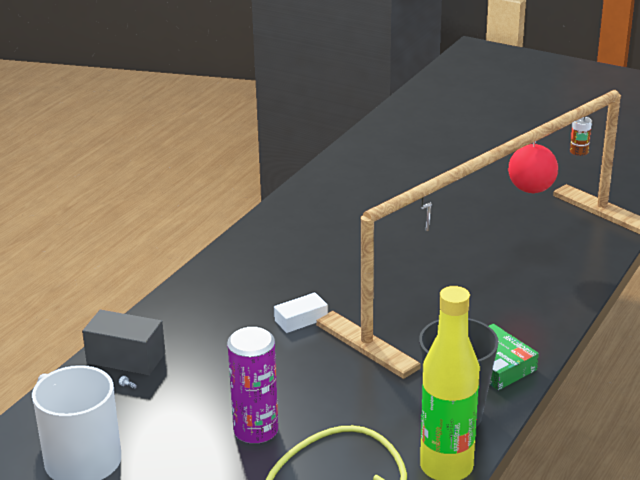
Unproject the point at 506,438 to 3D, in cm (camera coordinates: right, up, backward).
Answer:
(21.7, -23.1, -146.0)

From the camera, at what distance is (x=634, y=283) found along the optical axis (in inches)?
115.24

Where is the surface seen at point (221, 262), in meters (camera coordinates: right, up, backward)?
(-0.141, -0.032, -1.797)

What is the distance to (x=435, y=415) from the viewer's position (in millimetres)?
1357

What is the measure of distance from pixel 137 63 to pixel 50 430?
9.064 feet

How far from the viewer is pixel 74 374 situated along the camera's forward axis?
56.27 inches

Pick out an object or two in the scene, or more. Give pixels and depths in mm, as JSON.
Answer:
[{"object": "can", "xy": [253, 385], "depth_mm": 1409}, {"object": "mug", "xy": [79, 433], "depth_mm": 1367}]

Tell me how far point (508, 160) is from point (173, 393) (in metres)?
0.771

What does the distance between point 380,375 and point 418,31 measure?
1557 millimetres

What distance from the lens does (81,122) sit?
3.706 metres

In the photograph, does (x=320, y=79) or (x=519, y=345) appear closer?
(x=519, y=345)

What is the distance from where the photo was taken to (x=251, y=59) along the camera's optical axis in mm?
3907

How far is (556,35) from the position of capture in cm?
364.1

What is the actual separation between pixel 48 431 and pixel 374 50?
5.552 feet

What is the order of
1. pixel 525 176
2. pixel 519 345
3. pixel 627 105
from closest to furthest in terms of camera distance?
pixel 519 345 < pixel 525 176 < pixel 627 105

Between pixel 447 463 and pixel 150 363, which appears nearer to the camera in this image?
pixel 447 463

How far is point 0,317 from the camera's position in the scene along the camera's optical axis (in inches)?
112.21

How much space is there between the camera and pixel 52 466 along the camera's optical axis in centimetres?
140.1
